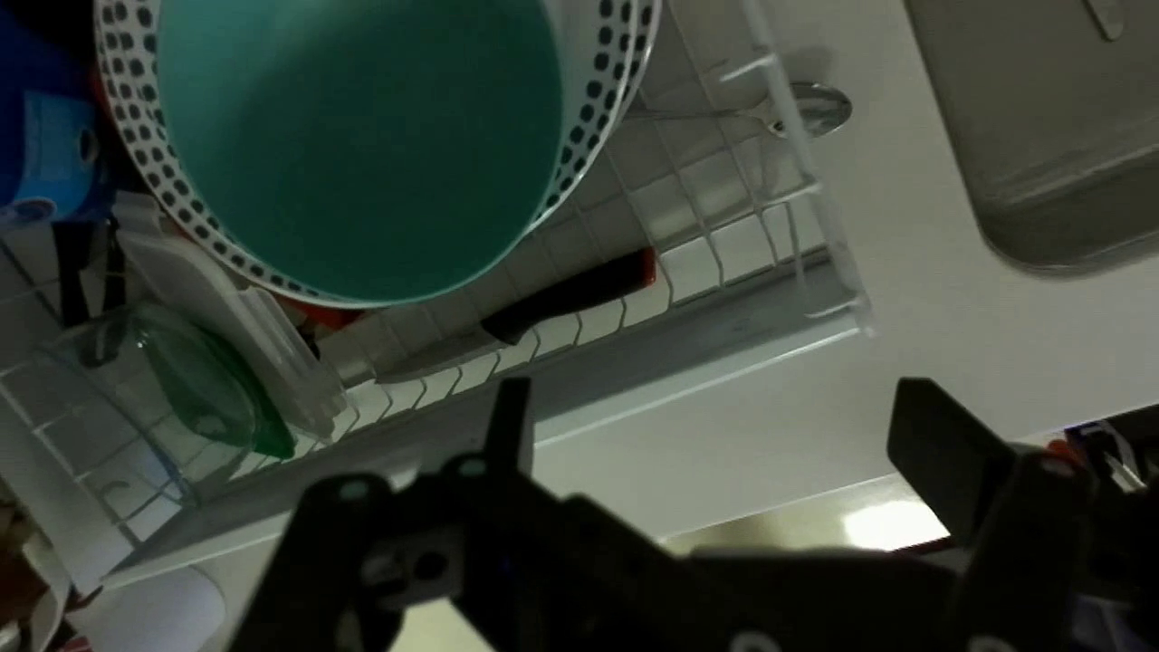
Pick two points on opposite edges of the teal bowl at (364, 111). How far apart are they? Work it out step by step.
True span ≈ 16.9 cm
Edge pixels: (177, 151), (559, 151)
Span in pixels = 559 - 177 = 382 px
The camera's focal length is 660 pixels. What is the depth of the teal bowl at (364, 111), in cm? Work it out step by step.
Distance from the camera = focal length * true span / span in pixels = 660 * 16.9 / 382 = 29.2 cm
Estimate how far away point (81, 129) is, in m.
0.424
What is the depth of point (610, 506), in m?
0.534
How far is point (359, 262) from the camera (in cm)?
31.0
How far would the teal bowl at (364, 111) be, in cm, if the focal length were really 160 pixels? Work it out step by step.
Distance from the camera = focal length * true span / span in pixels = 160 * 16.9 / 382 = 7.1 cm
